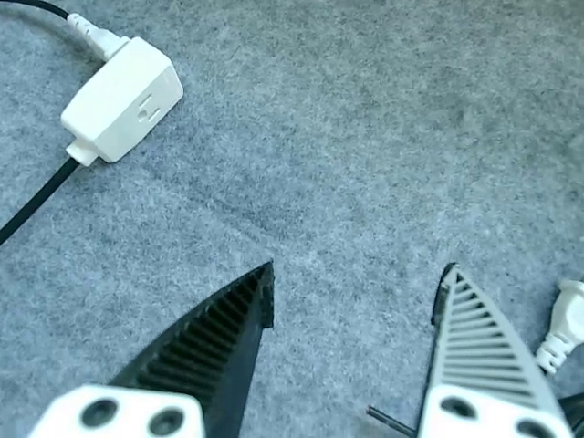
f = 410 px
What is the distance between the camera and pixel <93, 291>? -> About 17.3 centimetres.
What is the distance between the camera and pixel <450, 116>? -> About 20.6 centimetres.
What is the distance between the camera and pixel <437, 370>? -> About 8.5 centimetres.
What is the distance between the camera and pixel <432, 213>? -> About 19.2 centimetres.
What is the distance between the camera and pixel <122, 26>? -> About 20.7 centimetres.
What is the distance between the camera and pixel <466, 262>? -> About 18.7 centimetres.
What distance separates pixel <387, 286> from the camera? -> About 18.2 centimetres.
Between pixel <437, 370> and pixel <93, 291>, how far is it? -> About 14.3 centimetres.
